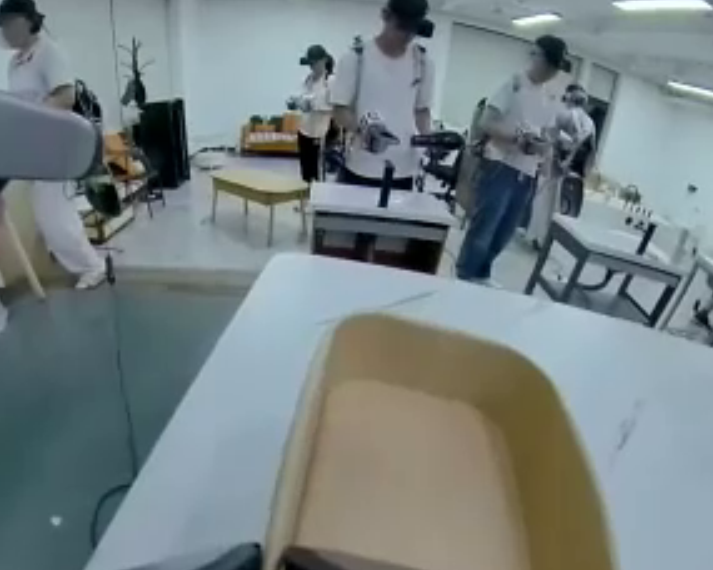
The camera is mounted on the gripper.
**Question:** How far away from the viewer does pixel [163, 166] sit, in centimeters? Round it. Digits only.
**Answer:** 405

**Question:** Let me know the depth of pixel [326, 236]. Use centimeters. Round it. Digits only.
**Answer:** 190

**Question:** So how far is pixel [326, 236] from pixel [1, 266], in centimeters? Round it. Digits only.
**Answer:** 187

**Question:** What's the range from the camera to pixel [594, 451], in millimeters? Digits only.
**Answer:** 236

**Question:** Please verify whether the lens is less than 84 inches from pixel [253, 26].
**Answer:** no

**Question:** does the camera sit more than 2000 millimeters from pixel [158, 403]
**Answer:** no

